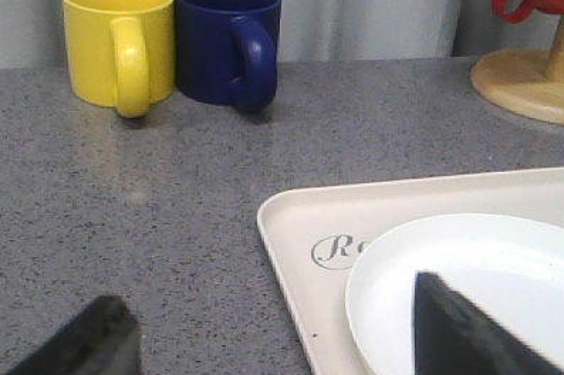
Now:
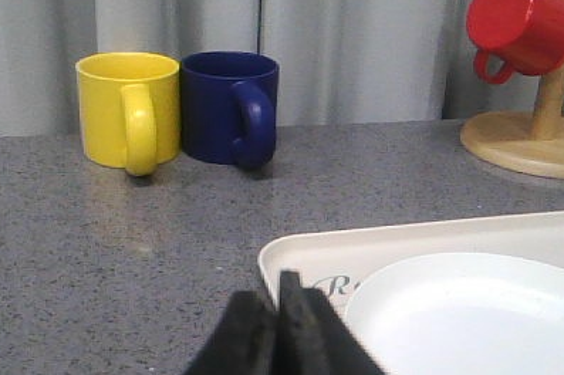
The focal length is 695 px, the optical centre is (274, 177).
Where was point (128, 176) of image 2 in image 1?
[119, 117]
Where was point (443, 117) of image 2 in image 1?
[454, 54]
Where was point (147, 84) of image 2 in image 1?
[138, 17]
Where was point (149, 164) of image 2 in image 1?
[142, 105]
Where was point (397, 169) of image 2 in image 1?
[403, 113]
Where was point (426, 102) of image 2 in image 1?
[436, 38]
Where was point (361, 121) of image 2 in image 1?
[367, 58]
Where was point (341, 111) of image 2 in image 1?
[346, 46]
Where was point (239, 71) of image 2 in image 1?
[238, 4]
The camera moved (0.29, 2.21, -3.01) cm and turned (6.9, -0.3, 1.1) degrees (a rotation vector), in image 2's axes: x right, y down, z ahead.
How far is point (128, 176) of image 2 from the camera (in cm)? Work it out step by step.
In image 1: (119, 117)
Lens distortion: small
With the camera's turn undone = (119, 117) rotated by (-6.9, 0.3, -1.1) degrees = (123, 204)
Disparity in y = 204 - 176 = 28 px
Pixels from centre = 204 - 177 = 27 px
Depth = (focal length * move down - pixels from centre * move ahead) / disparity = (695 * 2.21 - 27 * (-3.01)) / 28 = (1535.95 - (-81.27)) / 28 = 1617.22 / 28 = 57.8 cm
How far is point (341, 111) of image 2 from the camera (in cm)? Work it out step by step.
In image 1: (346, 46)
Lens distortion: small
With the camera's turn undone = (346, 46) rotated by (-6.9, 0.3, -1.1) degrees = (347, 130)
Disparity in y = 130 - 111 = 19 px
Pixels from centre = 130 - 177 = -47 px
Depth = (focal length * move down - pixels from centre * move ahead) / disparity = (695 * 2.21 - (-47) * (-3.01)) / 19 = (1535.95 - 141.47) / 19 = 1394.48 / 19 = 73.4 cm
